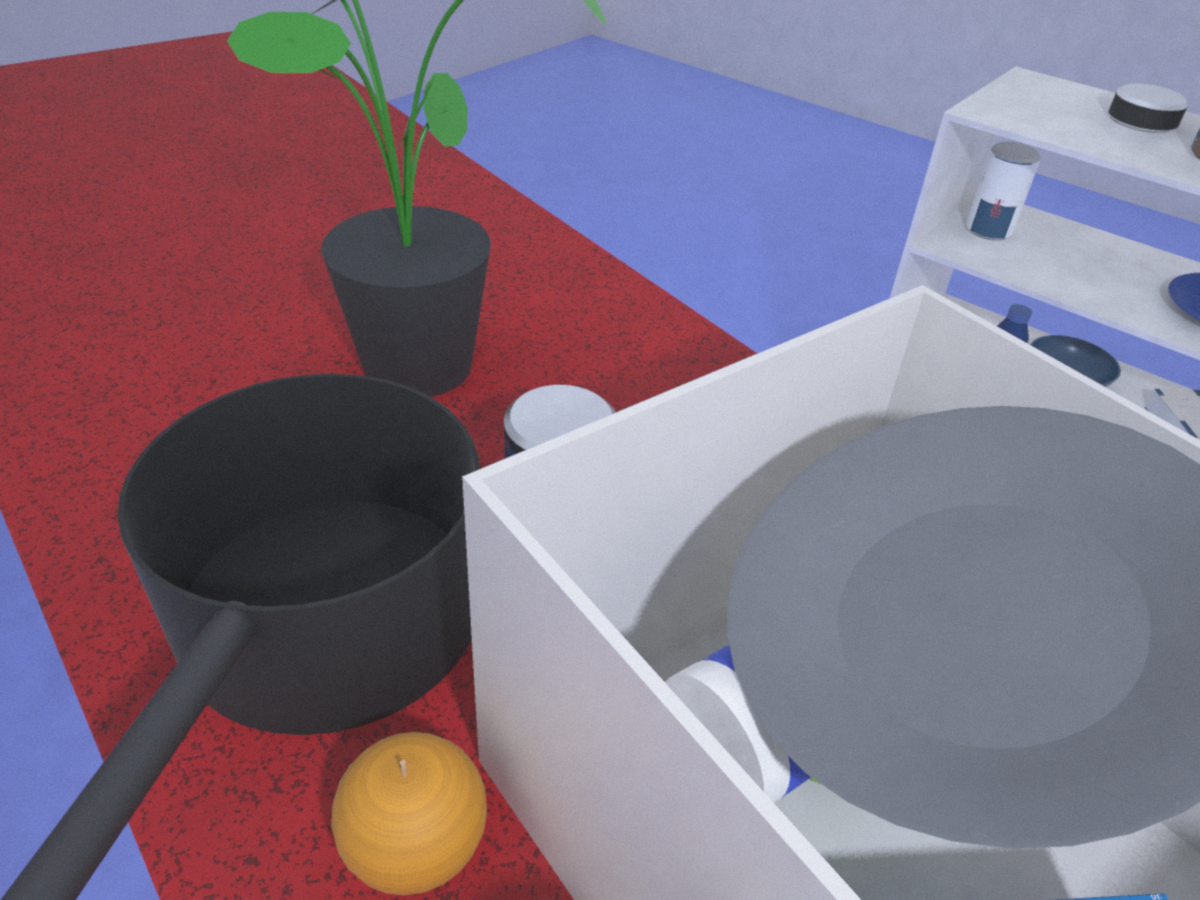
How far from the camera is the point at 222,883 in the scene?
1.557ft

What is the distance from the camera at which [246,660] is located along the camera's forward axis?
19.41 inches

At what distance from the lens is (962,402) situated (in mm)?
533

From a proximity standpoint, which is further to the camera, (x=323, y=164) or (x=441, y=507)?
(x=323, y=164)

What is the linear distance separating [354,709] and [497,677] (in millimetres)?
130

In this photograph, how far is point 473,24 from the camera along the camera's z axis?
3781 millimetres

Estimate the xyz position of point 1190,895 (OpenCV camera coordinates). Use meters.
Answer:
(0.312, 0.235, 0.493)

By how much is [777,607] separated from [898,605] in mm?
53

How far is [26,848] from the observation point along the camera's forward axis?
1.36 meters

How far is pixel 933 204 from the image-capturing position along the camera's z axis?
51.46 inches

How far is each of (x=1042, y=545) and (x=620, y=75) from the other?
3.92 m

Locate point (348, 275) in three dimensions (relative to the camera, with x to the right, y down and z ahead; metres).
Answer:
(-0.189, -0.131, 0.701)

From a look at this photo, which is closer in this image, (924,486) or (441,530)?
(924,486)

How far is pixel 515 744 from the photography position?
465 millimetres

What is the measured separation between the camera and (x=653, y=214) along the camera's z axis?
3.00 m

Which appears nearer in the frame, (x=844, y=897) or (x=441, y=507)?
(x=844, y=897)

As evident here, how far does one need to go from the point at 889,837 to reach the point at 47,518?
591mm
